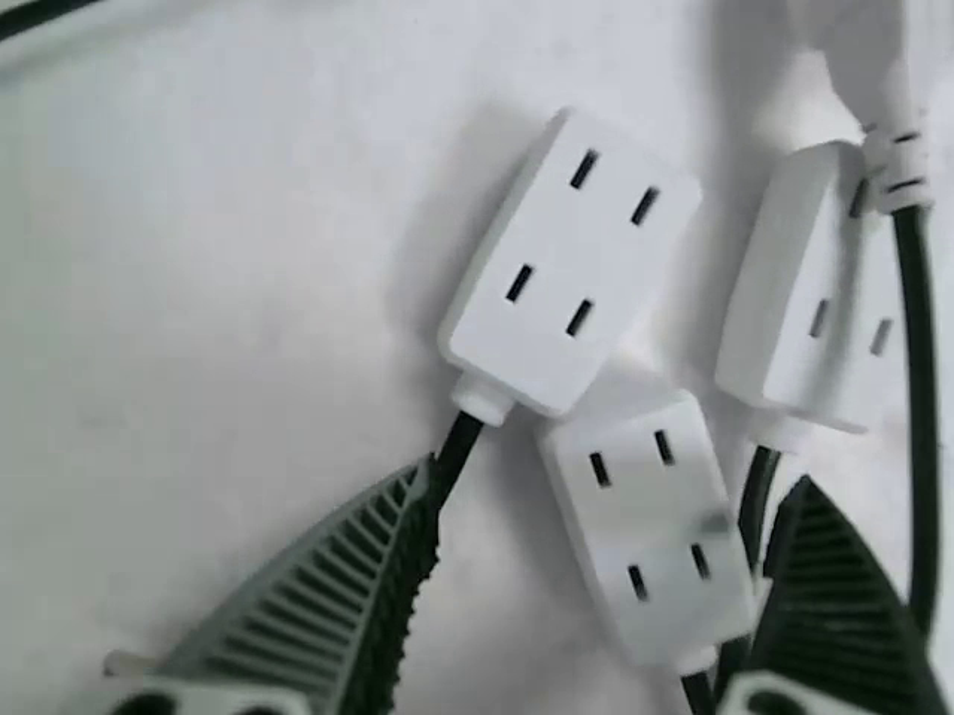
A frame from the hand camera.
Question: Is one of the white outlet sockets's width bigger than 4 cm? Answer yes or no.
Answer: No

Question: Estimate the actual length of one of the white outlet sockets. [cm] Digits only.
Answer: 5.2

